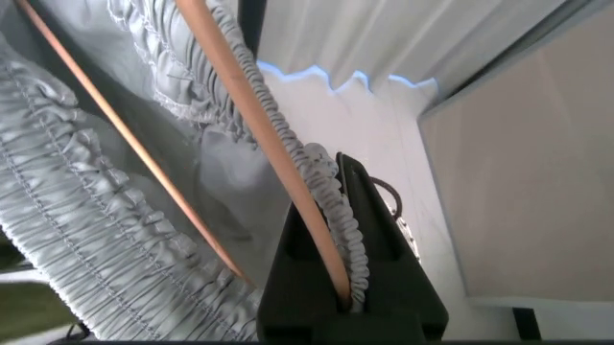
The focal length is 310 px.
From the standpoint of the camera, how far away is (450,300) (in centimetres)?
126.3

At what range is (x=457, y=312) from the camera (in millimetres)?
1255
